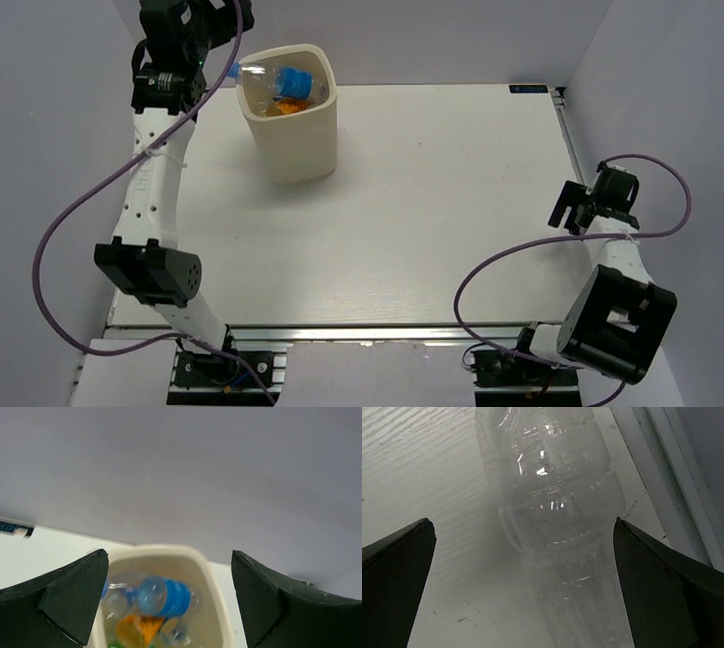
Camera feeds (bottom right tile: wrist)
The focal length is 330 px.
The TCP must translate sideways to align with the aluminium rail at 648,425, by 76 millimetres to the right.
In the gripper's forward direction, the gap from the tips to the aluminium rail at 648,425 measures 84 millimetres.
